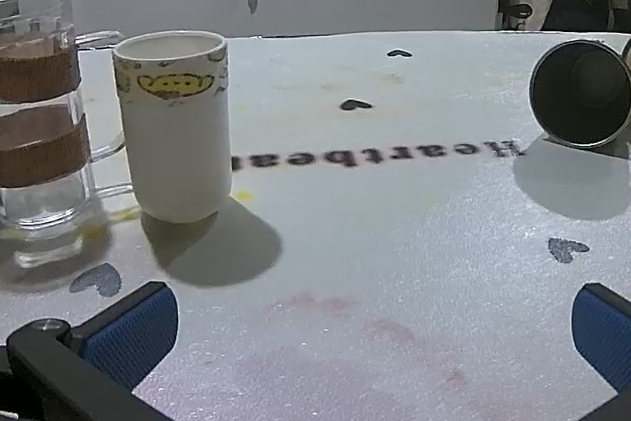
Q: If the robot kept only the left half of the image, would the white mug still be visible?
Options: no | yes
A: yes
Q: Where should a robot be, right or left of the white mug, to pull it away from the side edge of the picture it's nearest?
Options: right | left
A: right
